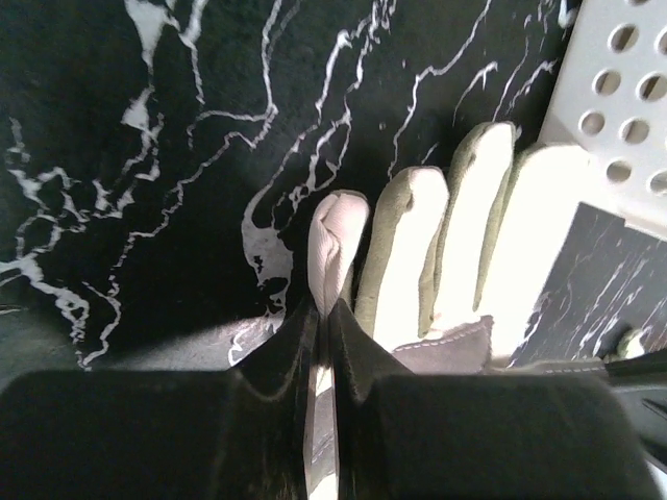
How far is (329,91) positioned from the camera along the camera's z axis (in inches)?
4.68

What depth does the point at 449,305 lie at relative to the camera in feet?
0.599

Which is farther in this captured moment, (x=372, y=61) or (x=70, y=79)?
(x=372, y=61)

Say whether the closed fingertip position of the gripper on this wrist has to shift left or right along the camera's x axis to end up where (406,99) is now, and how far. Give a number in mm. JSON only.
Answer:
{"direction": "right", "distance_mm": 28}

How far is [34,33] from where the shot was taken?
7.9cm

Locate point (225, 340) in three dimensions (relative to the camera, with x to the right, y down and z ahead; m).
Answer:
(-0.034, 0.029, 0.138)

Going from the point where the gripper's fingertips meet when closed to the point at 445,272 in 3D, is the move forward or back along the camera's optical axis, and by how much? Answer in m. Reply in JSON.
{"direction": "forward", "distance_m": 0.020}

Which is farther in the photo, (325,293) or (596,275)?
(596,275)

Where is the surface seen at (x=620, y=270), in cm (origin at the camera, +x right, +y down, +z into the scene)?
(24.1, 1.4, 33.0)

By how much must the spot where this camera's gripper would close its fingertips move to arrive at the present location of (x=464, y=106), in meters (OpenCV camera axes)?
(0.053, -0.073, 0.002)

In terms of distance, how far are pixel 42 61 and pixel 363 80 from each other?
8.2 cm

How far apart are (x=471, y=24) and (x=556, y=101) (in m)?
0.061

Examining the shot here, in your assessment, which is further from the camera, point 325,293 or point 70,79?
point 325,293

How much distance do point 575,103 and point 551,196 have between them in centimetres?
3.8

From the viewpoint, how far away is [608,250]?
0.295 m

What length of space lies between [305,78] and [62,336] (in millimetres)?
96

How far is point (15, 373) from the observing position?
0.105 meters

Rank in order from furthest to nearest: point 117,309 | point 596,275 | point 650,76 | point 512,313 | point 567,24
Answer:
point 596,275 > point 512,313 > point 567,24 > point 650,76 > point 117,309

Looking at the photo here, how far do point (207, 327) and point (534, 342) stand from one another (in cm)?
25.2

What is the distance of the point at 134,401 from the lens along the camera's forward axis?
33 mm

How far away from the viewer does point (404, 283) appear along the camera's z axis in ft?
0.505

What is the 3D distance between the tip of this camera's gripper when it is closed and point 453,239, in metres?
0.058

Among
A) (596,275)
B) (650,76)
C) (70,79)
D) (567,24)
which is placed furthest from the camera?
(596,275)

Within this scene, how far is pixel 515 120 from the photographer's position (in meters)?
0.171

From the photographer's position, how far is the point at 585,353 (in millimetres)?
376

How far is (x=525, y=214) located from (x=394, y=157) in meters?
0.067

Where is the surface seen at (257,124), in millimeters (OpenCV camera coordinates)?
(-18, -35, 112)
